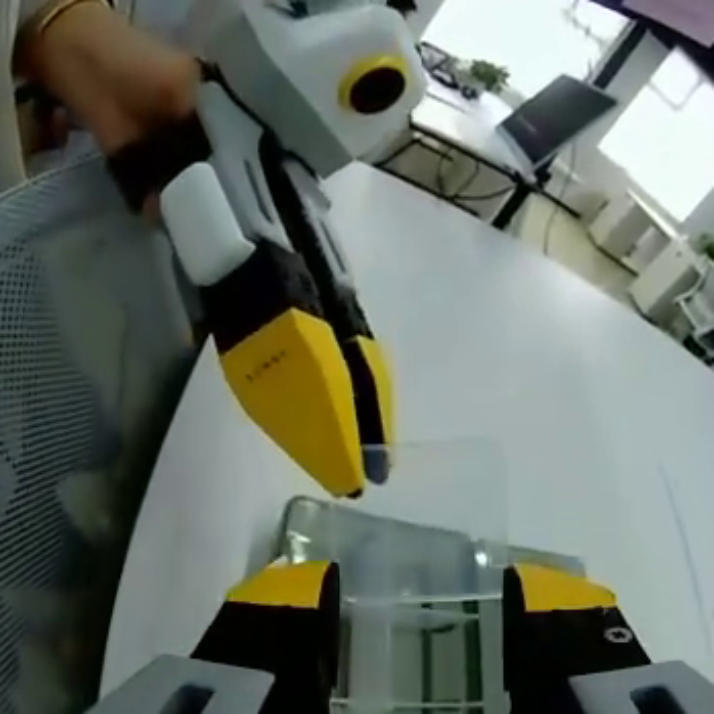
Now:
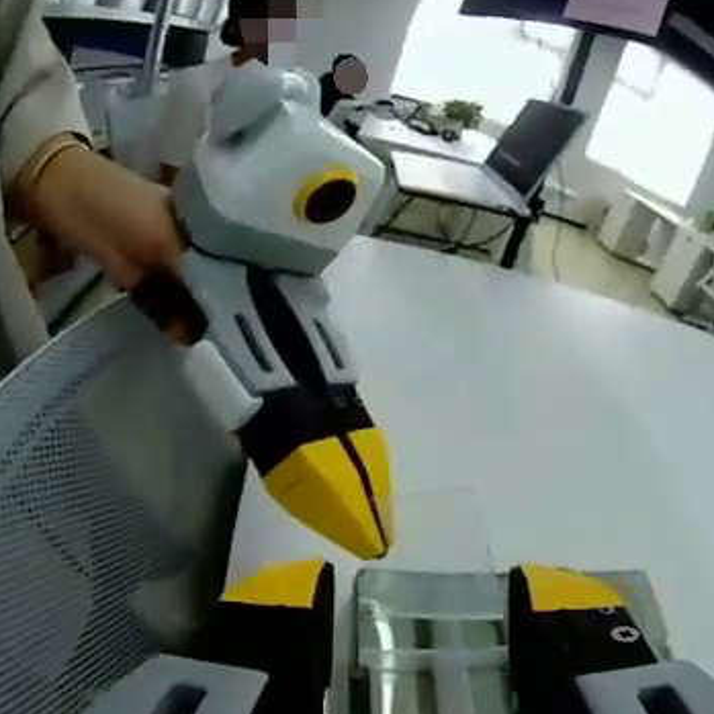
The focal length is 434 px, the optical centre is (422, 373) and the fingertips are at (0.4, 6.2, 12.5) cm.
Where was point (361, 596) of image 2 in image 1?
[290, 527]
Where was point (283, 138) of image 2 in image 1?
[351, 12]
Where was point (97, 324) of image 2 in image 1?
[72, 178]
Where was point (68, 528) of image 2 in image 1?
out of view
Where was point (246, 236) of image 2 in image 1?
[282, 94]
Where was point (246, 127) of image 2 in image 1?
[307, 0]
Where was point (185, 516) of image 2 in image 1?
[123, 407]
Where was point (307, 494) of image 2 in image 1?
[285, 383]
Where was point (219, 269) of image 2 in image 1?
[239, 115]
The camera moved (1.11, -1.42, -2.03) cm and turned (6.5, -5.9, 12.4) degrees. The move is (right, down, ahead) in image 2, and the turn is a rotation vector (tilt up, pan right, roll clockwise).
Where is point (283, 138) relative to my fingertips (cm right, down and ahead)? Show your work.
Same point in image 1: (351, 12)
Lens distortion: too large to triangulate
Depth by eye ≈ 13.2 cm
Right of the camera ≈ -5.0 cm
Down from the camera ≈ -8.4 cm
Offset = (right, down, depth) - fingertips = (-5.0, -8.4, 13.2) - (0.4, 6.2, 12.5) = (-5.4, -14.6, 0.7) cm
Is that point where the fingertips would close? no
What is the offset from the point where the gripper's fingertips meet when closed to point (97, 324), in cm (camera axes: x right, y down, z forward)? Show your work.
Same point in image 1: (72, 178)
Lens distortion: too large to triangulate
Depth by eye ≈ 18.9 cm
Right of the camera ≈ -18.0 cm
Down from the camera ≈ -2.7 cm
Offset = (right, down, depth) - fingertips = (-18.0, -2.7, 18.9) - (0.4, 6.2, 12.5) = (-18.4, -8.9, 6.4) cm
Is that point where the fingertips would close? no
